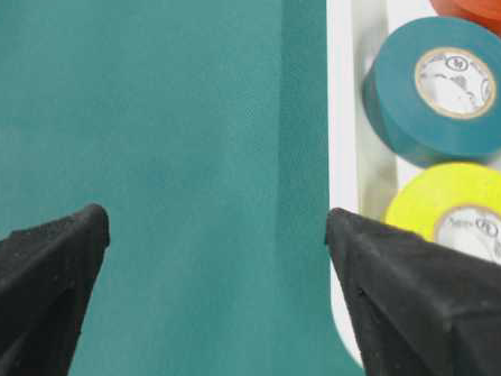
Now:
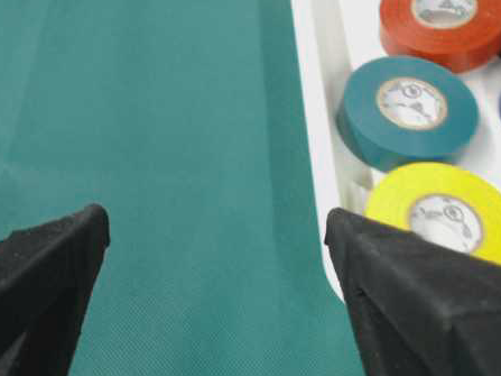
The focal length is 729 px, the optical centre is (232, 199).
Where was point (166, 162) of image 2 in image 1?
[157, 129]
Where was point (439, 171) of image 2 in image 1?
[477, 175]
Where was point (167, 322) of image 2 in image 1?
[141, 335]
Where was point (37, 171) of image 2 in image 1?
[2, 130]
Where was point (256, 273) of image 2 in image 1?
[249, 280]
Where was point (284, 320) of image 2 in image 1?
[276, 341]
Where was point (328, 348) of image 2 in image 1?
out of view
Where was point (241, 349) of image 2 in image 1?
[224, 375]
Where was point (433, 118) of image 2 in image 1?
[478, 104]
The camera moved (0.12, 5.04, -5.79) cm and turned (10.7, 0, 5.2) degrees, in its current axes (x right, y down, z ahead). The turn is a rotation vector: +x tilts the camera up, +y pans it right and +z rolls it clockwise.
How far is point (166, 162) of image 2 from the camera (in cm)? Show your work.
Same point in image 1: (157, 129)
Lens distortion: small
Without the rotation = (157, 129) rotated by (-10.7, 0, -5.2) degrees = (157, 272)
Parallax in y = 272 - 162 = 110 px
Pixels from centre = 272 - 199 = 73 px
Depth = (focal length × move down - pixels from centre × move ahead) / parallax = (729 × 5.04 - 73 × (-5.79)) / 110 = (3674.16 - (-422.67)) / 110 = 4096.83 / 110 = 37.2 cm
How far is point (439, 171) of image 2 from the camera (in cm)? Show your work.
Same point in image 1: (477, 175)
Lens distortion: small
Without the rotation = (477, 175) rotated by (-10.7, 0, -5.2) degrees = (482, 289)
Parallax in y = 289 - 171 = 118 px
Pixels from centre = 289 - 199 = 90 px
Depth = (focal length × move down - pixels from centre × move ahead) / parallax = (729 × 5.04 - 90 × (-5.79)) / 118 = (3674.16 - (-521.1)) / 118 = 4195.26 / 118 = 35.6 cm
